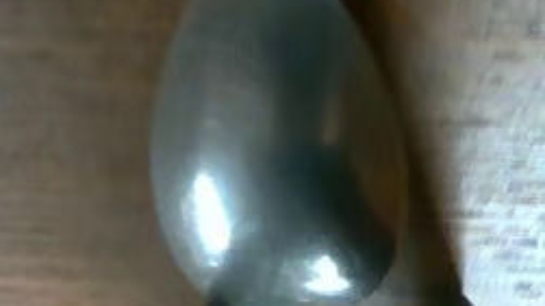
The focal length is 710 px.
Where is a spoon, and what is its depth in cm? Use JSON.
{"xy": [279, 163], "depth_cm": 7.0}
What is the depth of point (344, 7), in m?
0.07
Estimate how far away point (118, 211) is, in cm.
8.8
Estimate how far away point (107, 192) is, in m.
0.09
